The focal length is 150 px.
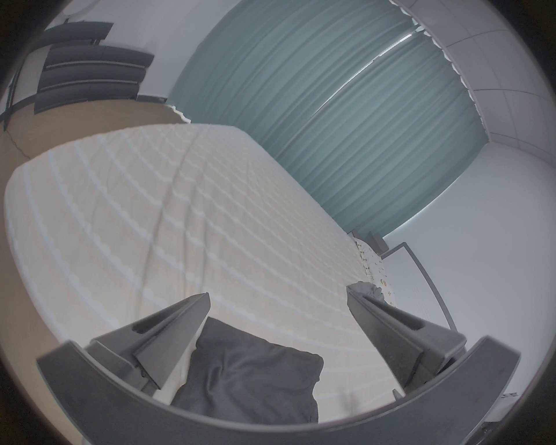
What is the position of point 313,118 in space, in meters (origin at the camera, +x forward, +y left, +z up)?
(1.269, -0.354, 1.025)

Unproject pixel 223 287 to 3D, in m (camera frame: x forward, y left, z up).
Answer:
(0.293, 0.115, -0.137)

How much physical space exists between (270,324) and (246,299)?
0.279 ft

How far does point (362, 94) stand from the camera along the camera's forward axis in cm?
104.1

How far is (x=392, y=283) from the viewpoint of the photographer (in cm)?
118.1

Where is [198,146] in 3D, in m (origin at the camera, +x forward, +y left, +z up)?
(0.532, 0.320, 0.310)

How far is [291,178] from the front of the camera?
1.290 m

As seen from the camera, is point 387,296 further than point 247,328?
Yes

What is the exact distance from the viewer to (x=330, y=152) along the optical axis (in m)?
1.399

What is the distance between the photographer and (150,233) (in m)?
0.237

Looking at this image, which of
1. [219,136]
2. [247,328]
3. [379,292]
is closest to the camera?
[247,328]

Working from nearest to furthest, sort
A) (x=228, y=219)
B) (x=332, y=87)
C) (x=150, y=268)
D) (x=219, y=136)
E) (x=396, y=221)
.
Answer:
(x=150, y=268) → (x=228, y=219) → (x=219, y=136) → (x=332, y=87) → (x=396, y=221)

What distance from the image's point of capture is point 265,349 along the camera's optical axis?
0.807 feet

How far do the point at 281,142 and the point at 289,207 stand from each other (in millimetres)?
987

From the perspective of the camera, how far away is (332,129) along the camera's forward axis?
4.218 feet

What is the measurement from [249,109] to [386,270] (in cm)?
222.8

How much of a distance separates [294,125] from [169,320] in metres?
1.658

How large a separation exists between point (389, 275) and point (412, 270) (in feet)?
0.803

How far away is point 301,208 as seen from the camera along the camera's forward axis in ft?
3.052

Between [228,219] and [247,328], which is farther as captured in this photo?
[228,219]

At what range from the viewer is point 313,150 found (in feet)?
4.690

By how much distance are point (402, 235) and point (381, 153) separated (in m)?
0.990

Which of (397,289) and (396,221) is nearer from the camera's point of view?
(397,289)
